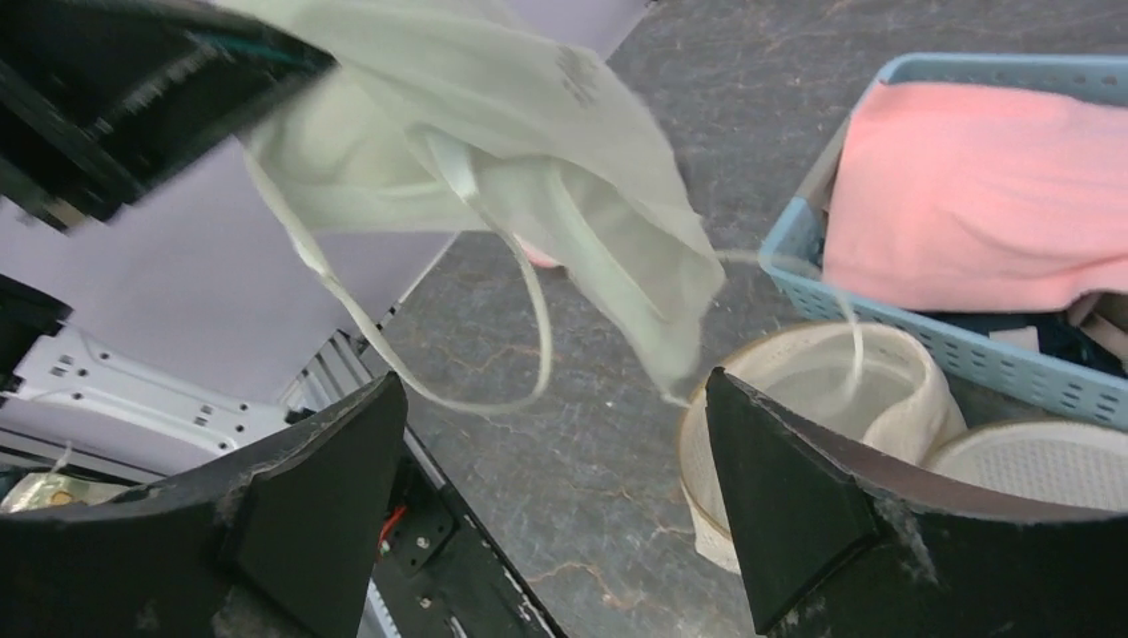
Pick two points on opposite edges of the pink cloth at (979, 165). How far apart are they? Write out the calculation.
Real span ≈ 15.2 cm
Edges: (974, 310), (982, 87)
Apparent span = √((982 - 974)² + (310 - 87)²) = 223 px
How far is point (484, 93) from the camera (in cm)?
20.8
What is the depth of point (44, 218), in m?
0.178
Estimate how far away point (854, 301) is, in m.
0.366
